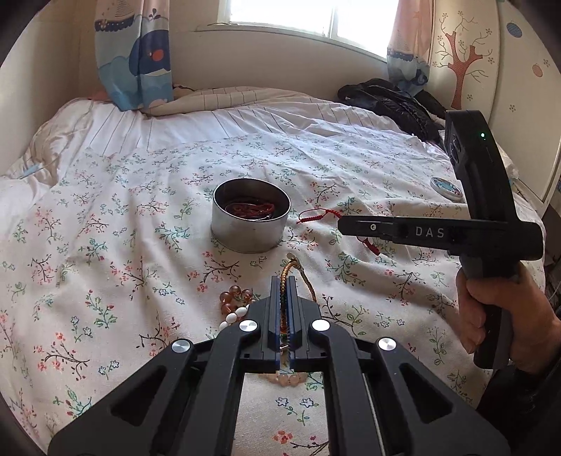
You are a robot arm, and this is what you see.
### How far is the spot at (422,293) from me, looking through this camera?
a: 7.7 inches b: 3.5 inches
a

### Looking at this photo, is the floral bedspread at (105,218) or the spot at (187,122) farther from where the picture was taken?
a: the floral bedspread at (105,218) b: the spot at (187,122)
b

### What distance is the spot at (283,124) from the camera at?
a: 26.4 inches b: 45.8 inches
a

